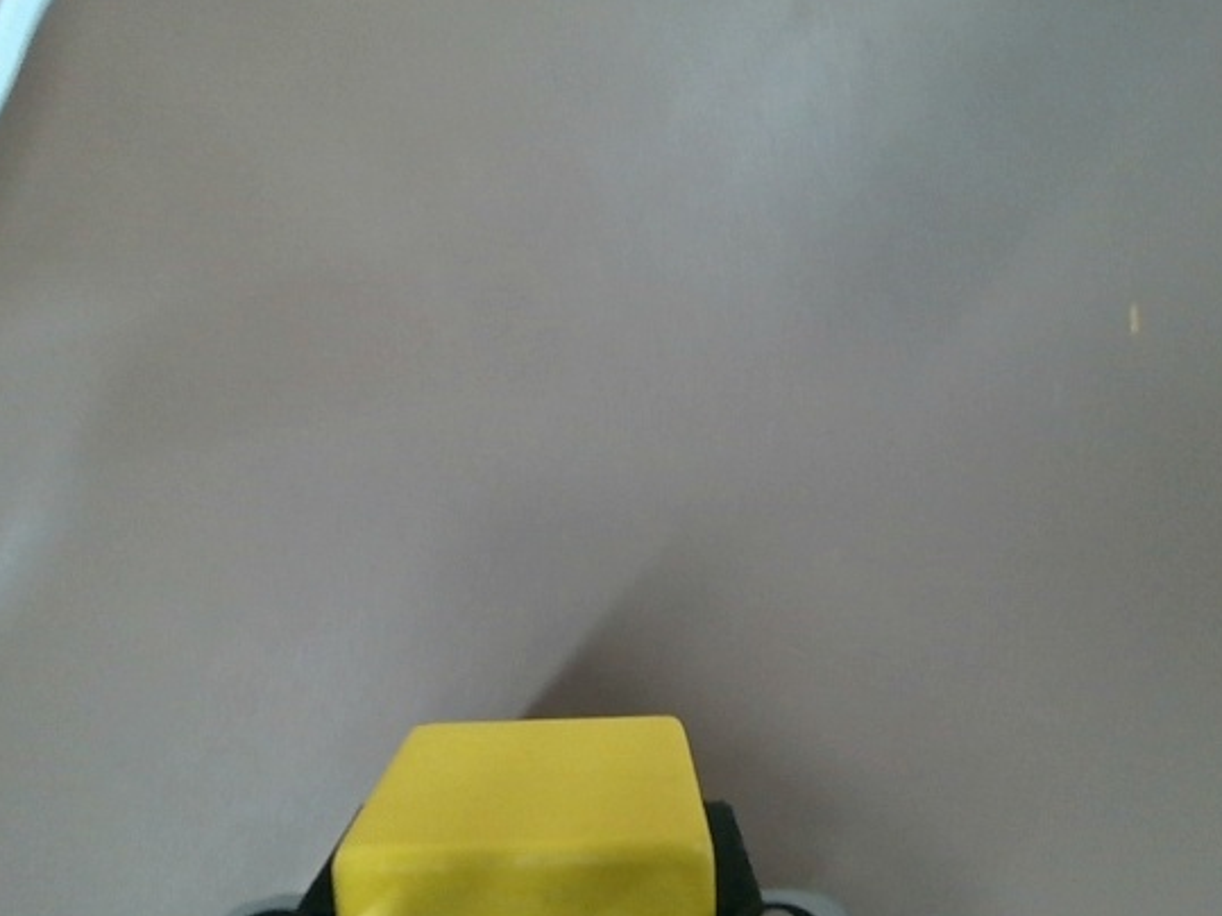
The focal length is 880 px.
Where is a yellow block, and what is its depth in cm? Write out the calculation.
Pixel: (524, 864)
Opposite edges: (336, 889), (713, 889)
Apparent size = 713 - 336 = 377 px
Real size ≈ 5.0 cm
Depth = focal length * real size / apparent size = 880 * 5.0 / 377 = 11.7 cm
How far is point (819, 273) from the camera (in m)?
0.397
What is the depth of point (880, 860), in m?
0.447
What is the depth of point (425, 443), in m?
0.423
